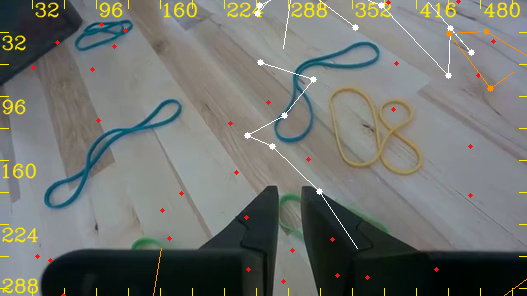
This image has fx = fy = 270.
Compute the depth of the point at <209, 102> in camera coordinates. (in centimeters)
25.7cm

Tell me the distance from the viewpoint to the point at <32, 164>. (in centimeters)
26.1cm

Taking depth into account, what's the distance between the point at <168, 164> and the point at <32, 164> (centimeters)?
14.8cm

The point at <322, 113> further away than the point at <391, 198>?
Yes

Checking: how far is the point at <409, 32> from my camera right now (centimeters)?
25.4cm

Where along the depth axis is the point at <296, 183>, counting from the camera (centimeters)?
20.2cm

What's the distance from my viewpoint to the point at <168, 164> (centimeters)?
23.1cm

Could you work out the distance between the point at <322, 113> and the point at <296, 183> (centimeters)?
6.6cm

